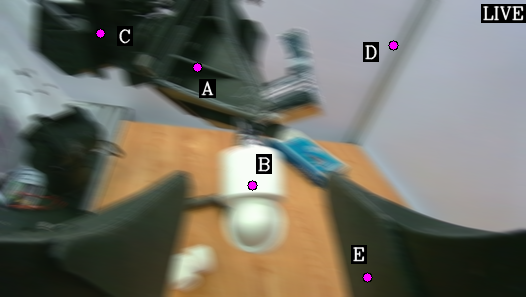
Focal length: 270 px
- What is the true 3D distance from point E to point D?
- approx. 83.0 cm
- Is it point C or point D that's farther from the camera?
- point D
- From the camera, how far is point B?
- approx. 14.3 cm
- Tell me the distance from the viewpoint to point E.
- approx. 9.6 cm
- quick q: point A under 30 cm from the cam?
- yep
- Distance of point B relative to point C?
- approx. 23.4 cm
